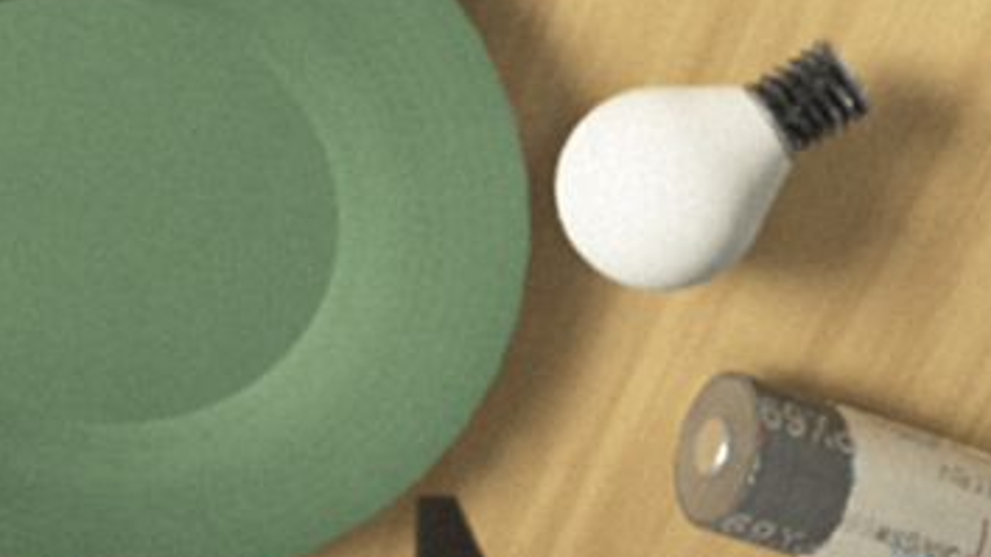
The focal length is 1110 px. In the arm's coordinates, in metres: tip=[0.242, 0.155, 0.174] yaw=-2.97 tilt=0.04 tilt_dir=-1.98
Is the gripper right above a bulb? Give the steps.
Bulb: pixel (695, 166)
Going straight down, the gripper lands at: (267, 177)
Gap right in the image ≈ 0.075 m
Gap up in the image ≈ 0.016 m
Image right, in the arm's axes = (cos(yaw), sin(yaw)) = (cos(-2.97), sin(-2.97)) = (-0.985, -0.171)
Image up, in the arm's axes = (-sin(yaw), cos(yaw)) = (0.171, -0.985)
Move = gap right · image right + gap up · image up = 0.075 · (-0.985, -0.171) + 0.016 · (0.171, -0.985) = (-0.071, -0.029) m
Target = tip + move = (0.242, 0.155) + (-0.071, -0.029) = (0.171, 0.126) m
Length of the move = √((-0.071)² + (-0.029)²) = 0.077 m
Lined up (within 0.02 m)? 0.077 ≥ 0.02, so no
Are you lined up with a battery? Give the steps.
Battery: pixel (846, 491)
Going straight down, the gripper lands at: (267, 177)
Gap right in the image ≈ 0.113 m
Gap up in the image ≈ -0.054 m
Image right, in the arm's axes = (cos(yaw), sin(yaw)) = (cos(-2.97), sin(-2.97)) = (-0.985, -0.171)
Image up, in the arm's axes = (-sin(yaw), cos(yaw)) = (0.171, -0.985)
Move = gap right · image right + gap up · image up = 0.113 · (-0.985, -0.171) + (-0.054) · (0.171, -0.985) = (-0.121, 0.034) m
Target = tip + move = (0.242, 0.155) + (-0.121, 0.034) = (0.121, 0.189) m
Length of the move = √((-0.121)² + 0.034²) = 0.126 m
Lined up (within 0.02 m)? 0.126 ≥ 0.02, so no
